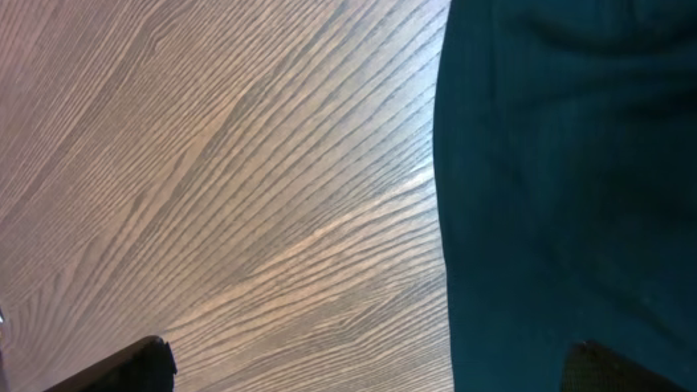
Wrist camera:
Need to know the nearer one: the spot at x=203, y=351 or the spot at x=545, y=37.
The spot at x=545, y=37.
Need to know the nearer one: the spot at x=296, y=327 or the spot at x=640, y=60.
The spot at x=640, y=60.
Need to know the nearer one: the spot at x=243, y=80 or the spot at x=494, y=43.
The spot at x=494, y=43.
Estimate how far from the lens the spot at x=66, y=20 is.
Approx. 398mm.
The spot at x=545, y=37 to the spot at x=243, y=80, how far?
Approx. 215mm.
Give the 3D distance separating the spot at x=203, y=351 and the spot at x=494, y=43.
Approx. 381mm.
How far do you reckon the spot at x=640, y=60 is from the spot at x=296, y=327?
Approx. 312mm.
